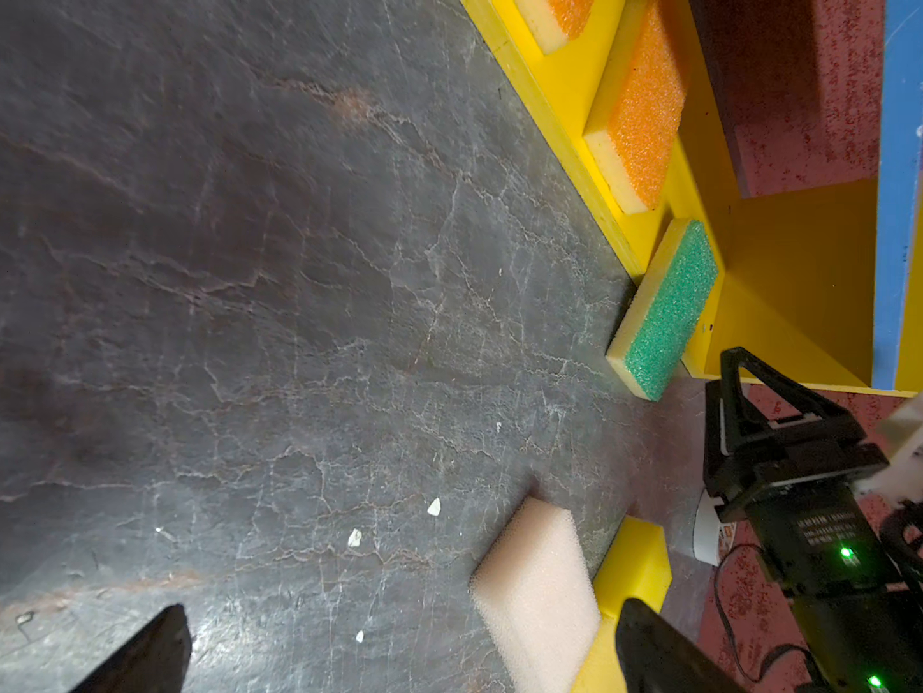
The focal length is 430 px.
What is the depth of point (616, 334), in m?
0.32
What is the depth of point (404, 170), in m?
0.18
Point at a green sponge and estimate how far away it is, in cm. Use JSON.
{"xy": [669, 301], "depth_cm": 32.5}
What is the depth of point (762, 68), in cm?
44.3
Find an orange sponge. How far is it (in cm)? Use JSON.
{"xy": [639, 99], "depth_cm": 25.2}
